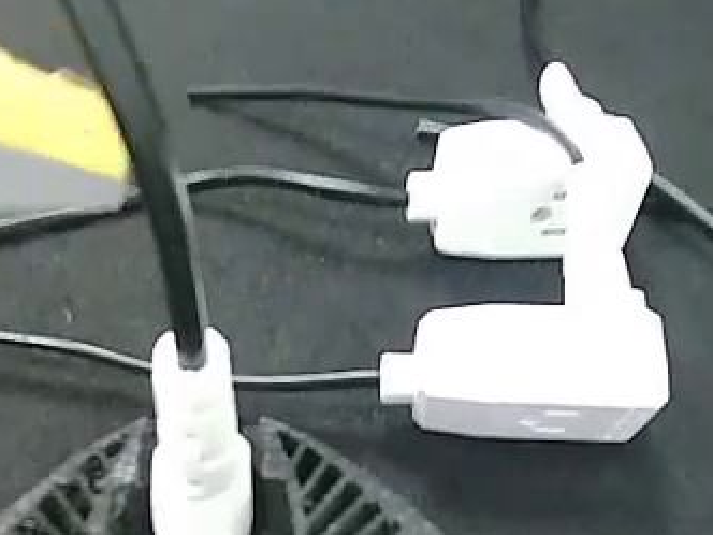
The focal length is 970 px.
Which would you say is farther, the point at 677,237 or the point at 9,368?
the point at 677,237

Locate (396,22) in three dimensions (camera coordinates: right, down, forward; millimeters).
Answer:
(12, -77, 317)

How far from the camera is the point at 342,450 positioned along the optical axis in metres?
0.209

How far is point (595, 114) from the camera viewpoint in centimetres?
25.4

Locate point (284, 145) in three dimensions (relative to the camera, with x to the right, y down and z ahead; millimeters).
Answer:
(-20, -34, 276)

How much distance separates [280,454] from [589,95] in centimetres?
20.6

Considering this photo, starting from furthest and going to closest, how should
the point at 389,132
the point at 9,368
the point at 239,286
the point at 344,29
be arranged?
the point at 344,29, the point at 389,132, the point at 239,286, the point at 9,368

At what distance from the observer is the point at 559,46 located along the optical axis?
31.4 centimetres

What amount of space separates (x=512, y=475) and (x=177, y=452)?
11.3 centimetres

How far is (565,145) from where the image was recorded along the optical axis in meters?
0.234

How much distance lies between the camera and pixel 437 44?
1.020 ft

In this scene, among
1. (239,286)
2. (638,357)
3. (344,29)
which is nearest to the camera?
(638,357)

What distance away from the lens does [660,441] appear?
21.6cm

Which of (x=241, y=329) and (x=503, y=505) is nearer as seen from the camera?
(x=503, y=505)

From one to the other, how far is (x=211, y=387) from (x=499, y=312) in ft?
0.346

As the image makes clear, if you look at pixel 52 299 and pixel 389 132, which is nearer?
pixel 52 299

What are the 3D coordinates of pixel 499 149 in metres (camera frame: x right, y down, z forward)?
(0.034, -0.028, 0.238)

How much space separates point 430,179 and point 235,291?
0.180ft

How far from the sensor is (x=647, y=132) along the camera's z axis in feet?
0.941

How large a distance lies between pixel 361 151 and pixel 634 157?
74mm

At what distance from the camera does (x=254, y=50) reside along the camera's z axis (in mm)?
304

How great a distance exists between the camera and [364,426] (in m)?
0.214

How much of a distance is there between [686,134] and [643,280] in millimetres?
61
